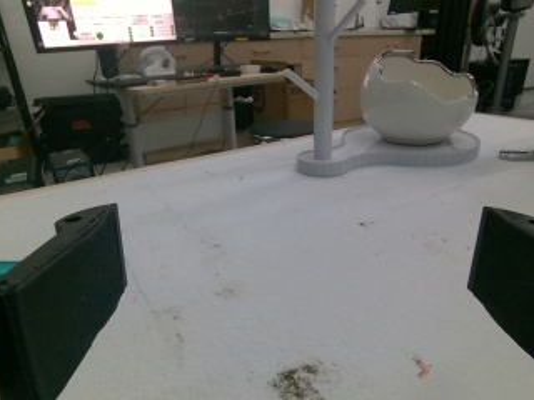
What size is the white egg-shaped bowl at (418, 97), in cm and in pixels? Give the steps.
Physical span ≈ 12.3 cm
Opposite edges: (364, 82), (465, 122)
Apparent span = √((465 - 364)² + (122 - 82)²) = 109 px
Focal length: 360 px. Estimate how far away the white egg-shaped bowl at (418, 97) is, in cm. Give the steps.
Depth = focal length × physical span / apparent span = 360 × 12.3 / 109 = 40.6 cm
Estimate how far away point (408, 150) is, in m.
0.41
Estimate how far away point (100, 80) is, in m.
1.54
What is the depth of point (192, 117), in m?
1.98
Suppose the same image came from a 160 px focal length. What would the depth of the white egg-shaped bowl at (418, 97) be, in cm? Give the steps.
Depth = focal length × physical span / apparent span = 160 × 12.3 / 109 = 18.1 cm
